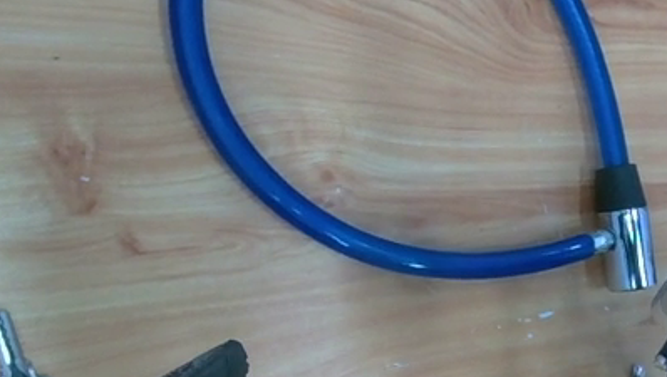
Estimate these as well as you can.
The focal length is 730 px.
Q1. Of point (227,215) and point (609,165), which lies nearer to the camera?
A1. point (227,215)

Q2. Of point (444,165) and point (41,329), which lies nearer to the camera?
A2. point (41,329)

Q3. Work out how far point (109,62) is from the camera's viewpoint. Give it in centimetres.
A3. 27

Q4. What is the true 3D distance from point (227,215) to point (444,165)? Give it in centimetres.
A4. 10

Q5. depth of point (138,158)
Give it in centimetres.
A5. 28

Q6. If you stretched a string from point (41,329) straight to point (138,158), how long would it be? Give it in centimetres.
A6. 7

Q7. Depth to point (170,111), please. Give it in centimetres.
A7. 28

